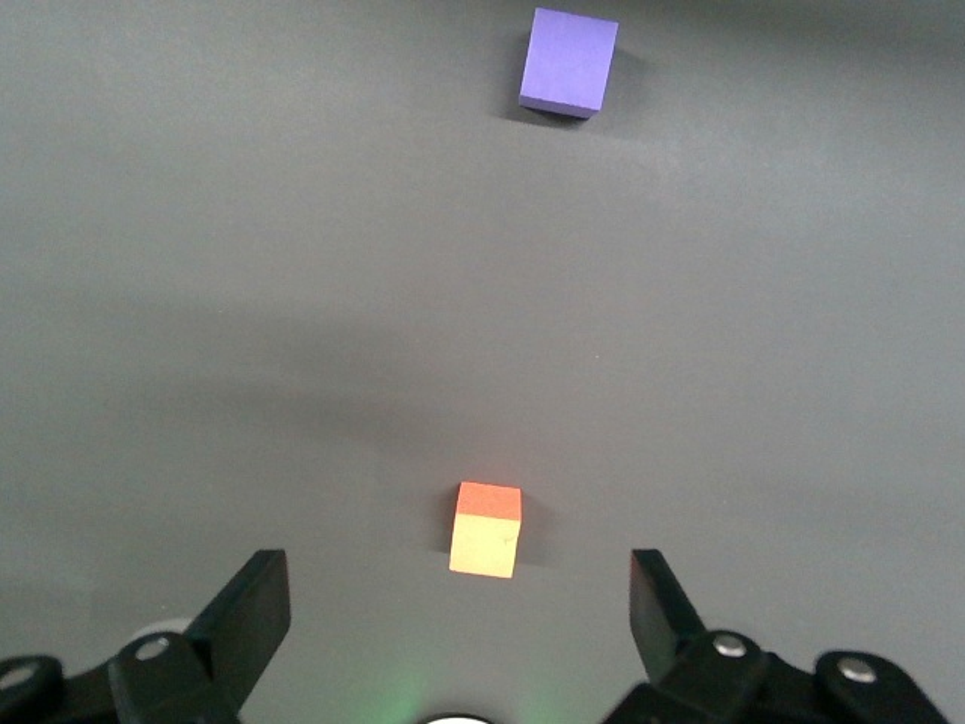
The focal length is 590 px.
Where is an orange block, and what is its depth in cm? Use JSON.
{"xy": [487, 530], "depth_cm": 53.5}
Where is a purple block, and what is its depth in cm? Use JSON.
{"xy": [569, 62], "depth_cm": 42.4}
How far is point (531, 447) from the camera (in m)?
0.572
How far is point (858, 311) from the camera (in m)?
0.522
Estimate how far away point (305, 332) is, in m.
0.549
